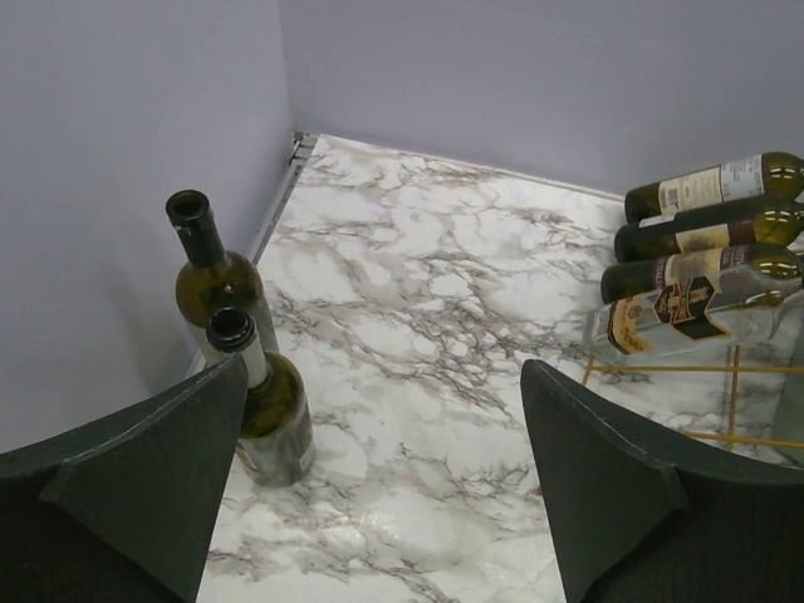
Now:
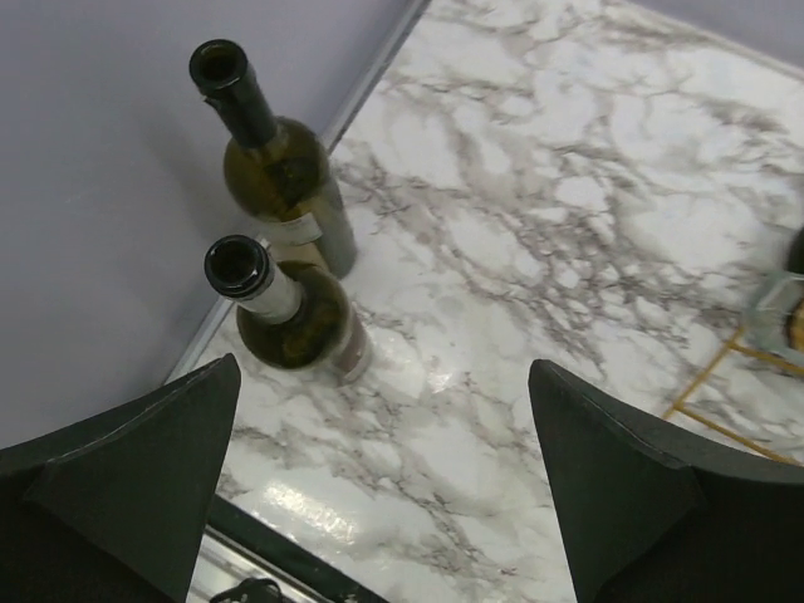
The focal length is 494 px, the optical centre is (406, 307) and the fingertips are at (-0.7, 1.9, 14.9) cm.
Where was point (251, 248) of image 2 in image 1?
[241, 312]
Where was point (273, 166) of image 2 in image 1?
[218, 286]
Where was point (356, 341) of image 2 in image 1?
[306, 418]
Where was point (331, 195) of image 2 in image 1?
[262, 310]
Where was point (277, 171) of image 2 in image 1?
[223, 287]
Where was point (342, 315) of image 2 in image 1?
[297, 390]
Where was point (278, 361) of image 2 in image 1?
[250, 432]
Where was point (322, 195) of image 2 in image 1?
[257, 308]
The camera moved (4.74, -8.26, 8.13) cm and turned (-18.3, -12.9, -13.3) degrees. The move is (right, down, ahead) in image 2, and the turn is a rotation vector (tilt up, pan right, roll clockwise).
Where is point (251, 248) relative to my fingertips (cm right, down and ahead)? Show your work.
In image 1: (241, 312)
Lens distortion: small
Corrected for the turn = (241, 312) rotated by (18.3, 12.9, 13.3) degrees = (374, 127)
Shift in x = 374 - 251 = 123 px
Pixels from centre = 374 - 406 = -32 px
Depth = (focal length × move right - pixels from centre × move ahead) / shift = (494 × 4.74 - (-32) × 8.13) / 123 = (2341.56 - (-260.16)) / 123 = 2601.72 / 123 = 21.2 cm
Right of the camera = (x - centre x) × depth / focal length = (251 - 406) × 21.2 / 494 = -6.7 cm
Down from the camera = (y - centre y) × depth / focal length = (248 - 307) × 21.2 / 494 = -2.5 cm
Offset = (right, down, depth) - fingertips = (-6.7, -2.5, 21.2) - (-0.7, 1.9, 14.9) = (-6.0, -4.4, 6.3) cm
Would closing now pinch that exact spot? no
